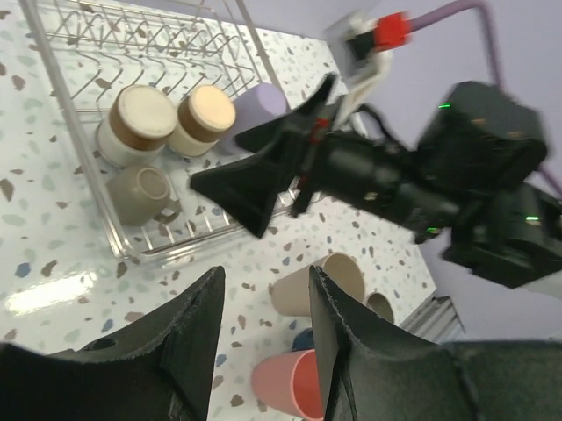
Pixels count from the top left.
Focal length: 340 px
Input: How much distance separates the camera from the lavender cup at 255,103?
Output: Roughly 18.5in
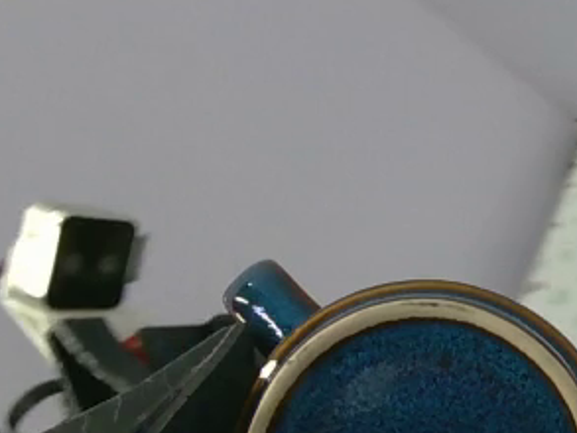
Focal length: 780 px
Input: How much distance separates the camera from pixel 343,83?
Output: Roughly 31.9in
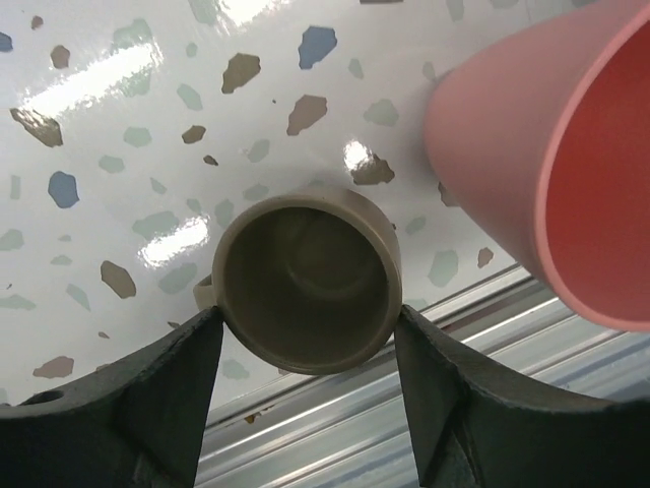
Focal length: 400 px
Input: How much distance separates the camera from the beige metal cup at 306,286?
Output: Roughly 7.5in
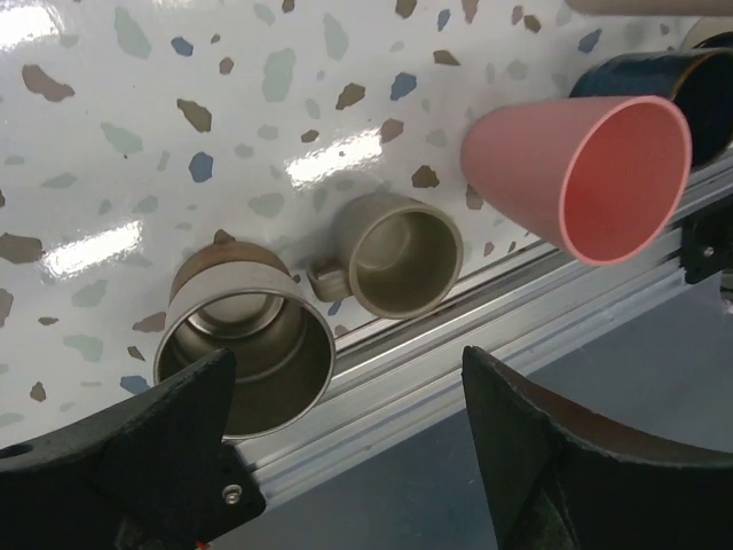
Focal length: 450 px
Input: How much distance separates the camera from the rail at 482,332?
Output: Roughly 13.8in
